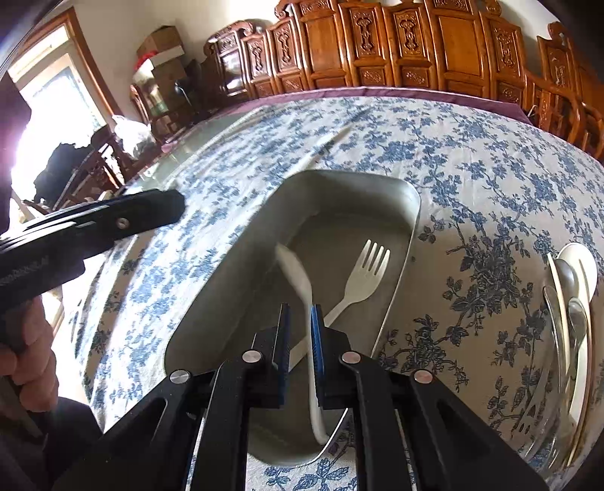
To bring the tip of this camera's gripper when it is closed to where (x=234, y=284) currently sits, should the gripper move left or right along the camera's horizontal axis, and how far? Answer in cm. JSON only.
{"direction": "left", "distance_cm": 5.3}

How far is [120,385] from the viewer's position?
0.569 ft

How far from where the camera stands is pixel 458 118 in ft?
1.024

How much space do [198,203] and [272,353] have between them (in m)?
0.325

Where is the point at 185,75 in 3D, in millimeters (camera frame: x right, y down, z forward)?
(-929, -1444, 1280)

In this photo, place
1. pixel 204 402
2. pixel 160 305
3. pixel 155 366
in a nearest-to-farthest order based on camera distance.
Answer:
pixel 204 402
pixel 155 366
pixel 160 305

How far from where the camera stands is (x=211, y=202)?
32.8 cm

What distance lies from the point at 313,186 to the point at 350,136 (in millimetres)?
193

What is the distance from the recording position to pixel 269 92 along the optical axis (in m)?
1.199

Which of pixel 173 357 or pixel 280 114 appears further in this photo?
pixel 280 114

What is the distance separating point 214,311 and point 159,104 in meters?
1.930

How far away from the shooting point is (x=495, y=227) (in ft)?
0.554

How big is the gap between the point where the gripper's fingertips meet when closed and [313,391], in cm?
5.7

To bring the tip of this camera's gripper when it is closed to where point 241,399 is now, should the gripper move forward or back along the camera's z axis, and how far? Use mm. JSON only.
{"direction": "back", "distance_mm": 72}

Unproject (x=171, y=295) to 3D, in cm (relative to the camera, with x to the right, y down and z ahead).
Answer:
(-14.8, 4.6, 23.5)

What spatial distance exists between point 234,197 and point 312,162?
0.397ft

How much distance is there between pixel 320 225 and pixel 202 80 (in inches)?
76.09

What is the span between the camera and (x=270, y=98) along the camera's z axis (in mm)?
1157

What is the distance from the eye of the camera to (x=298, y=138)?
0.385m

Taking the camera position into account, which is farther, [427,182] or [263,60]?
[263,60]

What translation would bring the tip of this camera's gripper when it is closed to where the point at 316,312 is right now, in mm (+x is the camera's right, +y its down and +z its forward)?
(7, -9, -18)

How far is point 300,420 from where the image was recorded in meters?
0.129

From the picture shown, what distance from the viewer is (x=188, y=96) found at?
1.223 m

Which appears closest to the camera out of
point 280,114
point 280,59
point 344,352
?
point 344,352

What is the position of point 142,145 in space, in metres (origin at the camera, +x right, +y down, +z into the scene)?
(-1.177, -0.813, 1.292)

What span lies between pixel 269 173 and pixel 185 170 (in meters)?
0.267

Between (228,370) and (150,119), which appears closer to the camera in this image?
(228,370)
